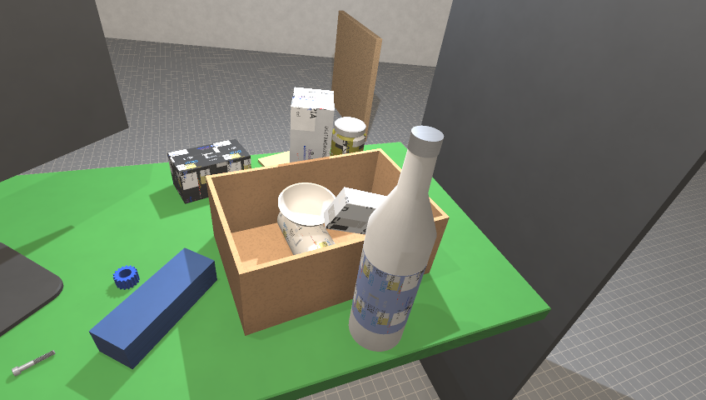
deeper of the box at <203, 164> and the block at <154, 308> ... box
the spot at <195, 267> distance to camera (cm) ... 51.5
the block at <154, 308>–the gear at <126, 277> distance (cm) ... 9.5
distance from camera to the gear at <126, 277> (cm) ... 51.8
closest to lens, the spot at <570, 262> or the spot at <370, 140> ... spot at <570, 262>
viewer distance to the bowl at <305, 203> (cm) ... 60.0
